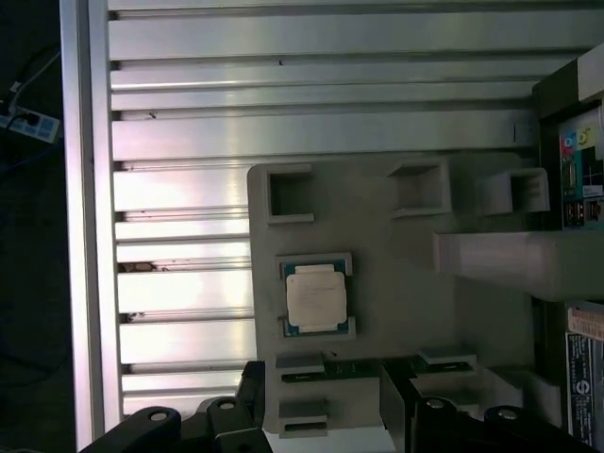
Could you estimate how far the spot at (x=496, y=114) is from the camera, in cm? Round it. 30 cm
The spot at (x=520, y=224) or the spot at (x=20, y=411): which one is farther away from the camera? the spot at (x=20, y=411)
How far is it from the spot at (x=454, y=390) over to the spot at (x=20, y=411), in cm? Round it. 132 cm
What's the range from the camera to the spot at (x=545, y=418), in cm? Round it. 26 cm
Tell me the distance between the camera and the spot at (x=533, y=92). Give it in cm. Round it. 29 cm
